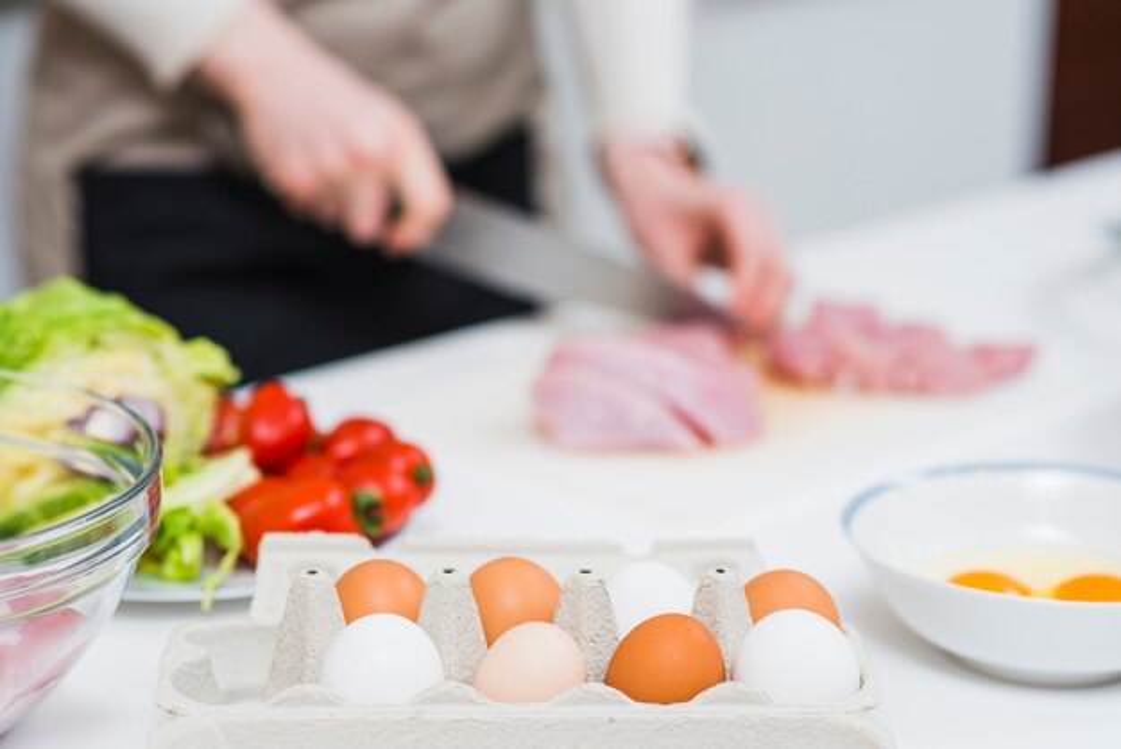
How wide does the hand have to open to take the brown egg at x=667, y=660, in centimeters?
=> 4.3 centimeters
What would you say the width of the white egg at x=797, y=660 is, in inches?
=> 1.8 inches
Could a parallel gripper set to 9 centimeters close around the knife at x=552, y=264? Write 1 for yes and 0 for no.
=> 1
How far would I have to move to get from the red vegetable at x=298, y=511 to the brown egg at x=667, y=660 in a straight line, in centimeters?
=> 23.8 centimeters
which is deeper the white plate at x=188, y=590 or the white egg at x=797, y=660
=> The white plate
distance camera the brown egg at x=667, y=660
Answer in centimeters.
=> 90.2 centimeters
